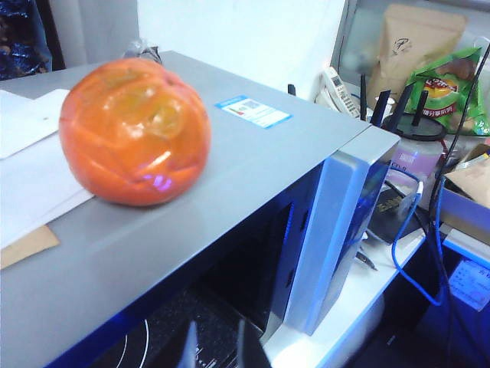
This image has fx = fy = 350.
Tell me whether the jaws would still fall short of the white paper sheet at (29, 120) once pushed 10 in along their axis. nope
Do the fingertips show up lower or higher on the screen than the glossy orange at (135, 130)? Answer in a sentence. The fingertips are lower in the shot.
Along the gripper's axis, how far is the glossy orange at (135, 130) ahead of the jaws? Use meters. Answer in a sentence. To be level with the glossy orange at (135, 130), the gripper must still advance 0.087 m.
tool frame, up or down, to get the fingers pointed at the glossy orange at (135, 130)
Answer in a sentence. For pointing at the glossy orange at (135, 130), the required vertical shift in the tool frame is up.
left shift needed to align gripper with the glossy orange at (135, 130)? yep
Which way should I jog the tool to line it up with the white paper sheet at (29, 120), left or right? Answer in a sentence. Measured against the claw, the white paper sheet at (29, 120) lies left.
